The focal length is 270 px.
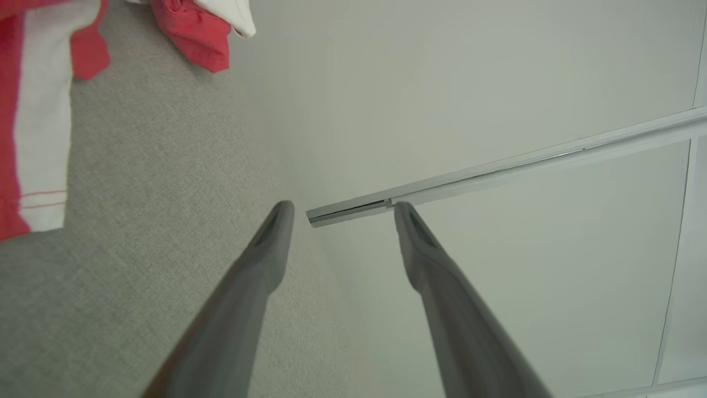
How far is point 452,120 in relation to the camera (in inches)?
26.11

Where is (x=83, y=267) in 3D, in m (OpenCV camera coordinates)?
(-0.143, 0.040, 0.137)

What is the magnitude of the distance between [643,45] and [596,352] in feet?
3.404

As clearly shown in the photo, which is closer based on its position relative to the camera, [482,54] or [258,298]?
[258,298]

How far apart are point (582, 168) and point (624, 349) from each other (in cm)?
80.8

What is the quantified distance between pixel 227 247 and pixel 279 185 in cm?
16.0

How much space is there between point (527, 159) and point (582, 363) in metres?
0.909

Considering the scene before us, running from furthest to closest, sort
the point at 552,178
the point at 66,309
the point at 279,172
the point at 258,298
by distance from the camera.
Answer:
the point at 552,178 → the point at 279,172 → the point at 66,309 → the point at 258,298

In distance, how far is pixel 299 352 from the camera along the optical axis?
1.010ft

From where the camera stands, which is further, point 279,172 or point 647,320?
point 647,320

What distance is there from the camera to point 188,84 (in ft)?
0.826

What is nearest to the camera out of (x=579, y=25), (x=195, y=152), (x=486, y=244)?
(x=195, y=152)

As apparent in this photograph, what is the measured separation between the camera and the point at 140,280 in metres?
0.163

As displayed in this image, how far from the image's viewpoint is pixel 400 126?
678 mm

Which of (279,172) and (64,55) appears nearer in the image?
(64,55)

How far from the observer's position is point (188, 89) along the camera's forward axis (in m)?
0.250

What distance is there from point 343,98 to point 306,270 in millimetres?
435

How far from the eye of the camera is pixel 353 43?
1.983 feet

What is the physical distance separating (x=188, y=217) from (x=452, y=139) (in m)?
0.626

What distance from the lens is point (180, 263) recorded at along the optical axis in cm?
19.2

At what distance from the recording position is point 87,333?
0.431 feet

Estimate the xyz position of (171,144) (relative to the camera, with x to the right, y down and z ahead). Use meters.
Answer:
(-0.144, -0.038, 0.212)

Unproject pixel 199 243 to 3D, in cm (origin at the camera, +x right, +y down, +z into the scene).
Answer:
(-12.2, 4.1, 21.4)
